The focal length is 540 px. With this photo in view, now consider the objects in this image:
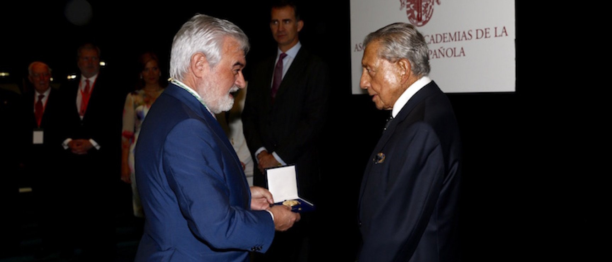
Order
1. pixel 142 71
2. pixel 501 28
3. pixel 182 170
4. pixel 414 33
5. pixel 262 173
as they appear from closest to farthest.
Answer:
1. pixel 182 170
2. pixel 414 33
3. pixel 501 28
4. pixel 262 173
5. pixel 142 71

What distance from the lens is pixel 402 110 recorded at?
1.79m

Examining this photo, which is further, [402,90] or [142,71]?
[142,71]

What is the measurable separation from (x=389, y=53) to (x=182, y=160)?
78 centimetres

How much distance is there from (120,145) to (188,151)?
302 centimetres

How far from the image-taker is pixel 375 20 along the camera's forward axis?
135 inches

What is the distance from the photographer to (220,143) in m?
1.57

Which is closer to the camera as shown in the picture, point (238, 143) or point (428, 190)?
point (428, 190)

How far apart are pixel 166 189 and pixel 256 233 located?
29 cm

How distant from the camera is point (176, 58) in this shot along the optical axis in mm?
1648

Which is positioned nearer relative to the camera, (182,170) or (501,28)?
(182,170)

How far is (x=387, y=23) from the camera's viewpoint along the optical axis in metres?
3.33

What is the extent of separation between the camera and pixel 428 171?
5.29ft

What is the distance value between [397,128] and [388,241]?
37 cm

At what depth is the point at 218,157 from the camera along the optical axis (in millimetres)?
1521

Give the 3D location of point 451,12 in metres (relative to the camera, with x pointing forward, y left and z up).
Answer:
(2.95, -0.79, 0.64)

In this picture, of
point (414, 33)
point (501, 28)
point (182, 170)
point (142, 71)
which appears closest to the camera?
point (182, 170)

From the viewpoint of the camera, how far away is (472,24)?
2840 millimetres

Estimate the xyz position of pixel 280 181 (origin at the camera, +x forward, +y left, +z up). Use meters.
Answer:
(2.26, 0.11, -0.21)

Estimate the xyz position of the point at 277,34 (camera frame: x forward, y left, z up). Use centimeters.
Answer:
(351, 18, 63)

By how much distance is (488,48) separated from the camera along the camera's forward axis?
2775 millimetres

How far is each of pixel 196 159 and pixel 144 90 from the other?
2.93m

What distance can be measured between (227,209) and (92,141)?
291 cm
